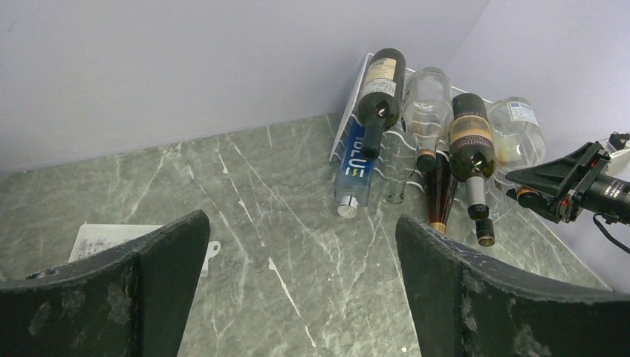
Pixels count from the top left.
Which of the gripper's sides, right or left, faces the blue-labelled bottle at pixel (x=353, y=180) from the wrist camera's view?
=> right
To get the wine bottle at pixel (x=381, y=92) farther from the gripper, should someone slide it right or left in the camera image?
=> right
